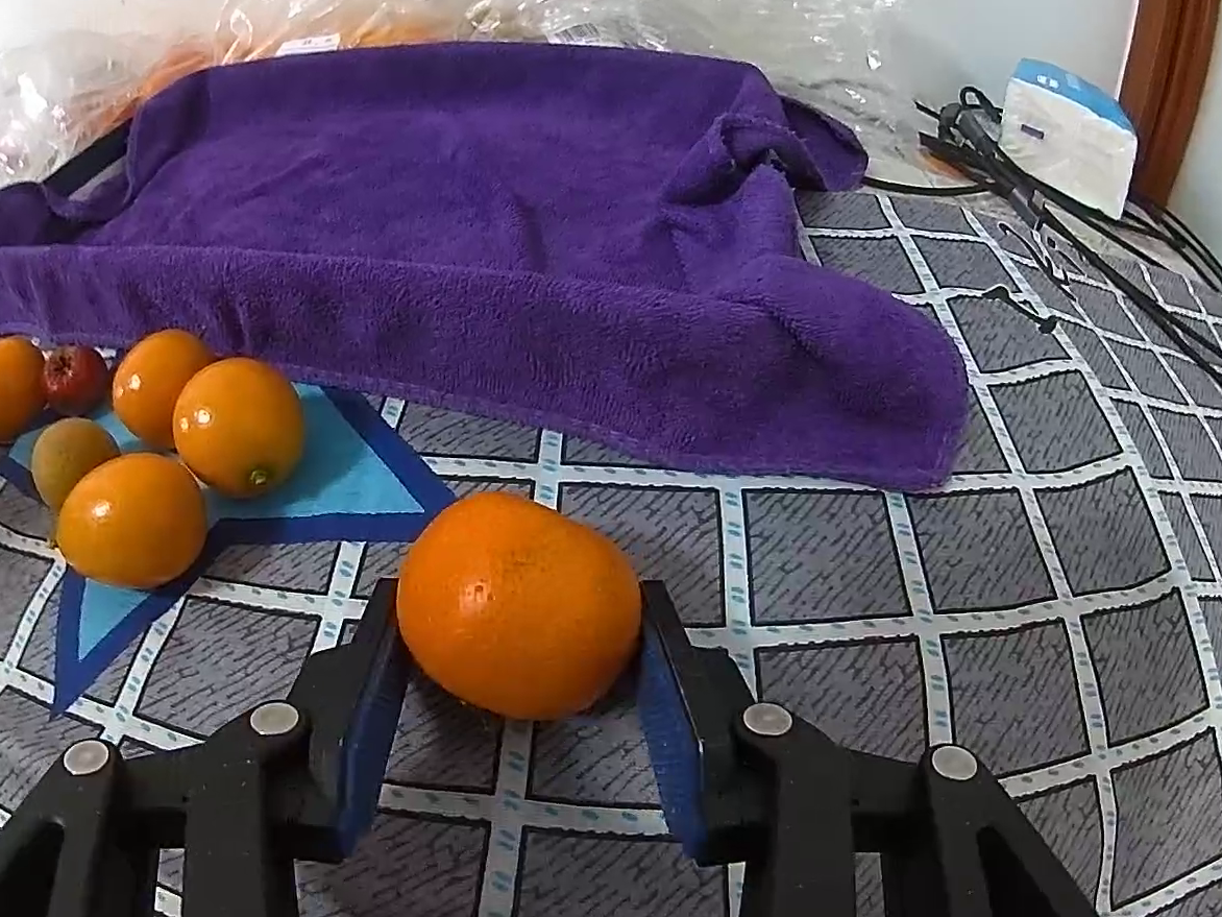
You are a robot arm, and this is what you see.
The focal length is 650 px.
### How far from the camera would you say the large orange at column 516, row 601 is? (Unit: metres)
About 0.094 metres

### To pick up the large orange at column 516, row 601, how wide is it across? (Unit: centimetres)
About 4.0 centimetres

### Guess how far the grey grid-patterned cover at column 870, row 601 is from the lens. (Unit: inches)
About 4.7 inches

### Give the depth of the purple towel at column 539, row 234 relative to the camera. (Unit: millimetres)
About 208 millimetres

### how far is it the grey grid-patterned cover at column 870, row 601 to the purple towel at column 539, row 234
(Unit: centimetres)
About 15.1 centimetres

